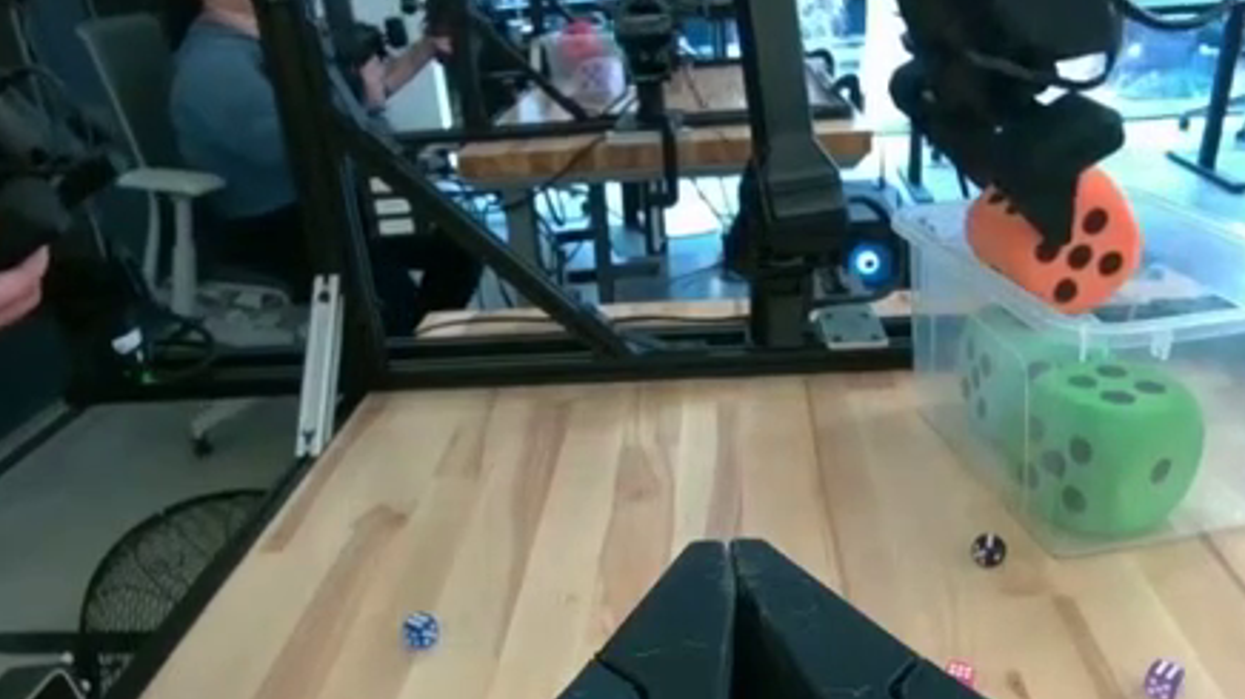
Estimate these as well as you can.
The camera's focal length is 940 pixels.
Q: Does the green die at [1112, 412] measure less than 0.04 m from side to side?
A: no
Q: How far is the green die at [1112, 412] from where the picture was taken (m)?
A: 0.483 m
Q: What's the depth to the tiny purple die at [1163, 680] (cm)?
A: 43.0 cm
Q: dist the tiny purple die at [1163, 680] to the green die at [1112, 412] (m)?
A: 0.136 m
